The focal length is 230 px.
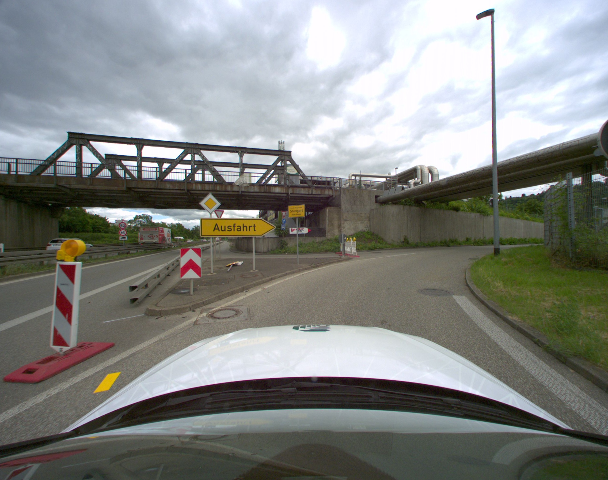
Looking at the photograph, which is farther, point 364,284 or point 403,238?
point 403,238

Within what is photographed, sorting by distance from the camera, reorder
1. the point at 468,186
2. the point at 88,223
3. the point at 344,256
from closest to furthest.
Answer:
the point at 344,256 → the point at 468,186 → the point at 88,223

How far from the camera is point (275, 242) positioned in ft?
79.5

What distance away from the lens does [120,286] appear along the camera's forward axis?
7.64 meters

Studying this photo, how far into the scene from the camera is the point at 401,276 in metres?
8.43

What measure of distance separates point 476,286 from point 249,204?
2489cm

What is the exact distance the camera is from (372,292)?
628 centimetres

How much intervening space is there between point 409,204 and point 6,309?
2655 centimetres

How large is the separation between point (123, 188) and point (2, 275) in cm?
1408

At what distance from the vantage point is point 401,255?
48.4 feet

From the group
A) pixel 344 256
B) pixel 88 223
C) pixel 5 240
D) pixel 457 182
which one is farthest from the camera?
pixel 88 223

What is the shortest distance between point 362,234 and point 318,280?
58.1 ft

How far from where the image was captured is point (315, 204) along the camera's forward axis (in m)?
27.4

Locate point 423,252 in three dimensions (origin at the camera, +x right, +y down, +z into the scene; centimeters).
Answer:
(805, 98, 1586)

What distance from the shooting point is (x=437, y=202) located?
86.5 feet

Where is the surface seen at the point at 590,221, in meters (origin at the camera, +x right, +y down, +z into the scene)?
(16.80, -1.00, 13.52)

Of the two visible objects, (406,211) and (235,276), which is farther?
(406,211)

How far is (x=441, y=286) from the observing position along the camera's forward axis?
6.73m

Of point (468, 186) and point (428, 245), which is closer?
point (468, 186)

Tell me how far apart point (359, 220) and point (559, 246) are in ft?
63.5

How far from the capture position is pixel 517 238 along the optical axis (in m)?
29.8

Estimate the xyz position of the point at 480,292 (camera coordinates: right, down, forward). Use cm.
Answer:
(433, 133, 571)

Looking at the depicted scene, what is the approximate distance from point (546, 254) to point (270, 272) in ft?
35.7
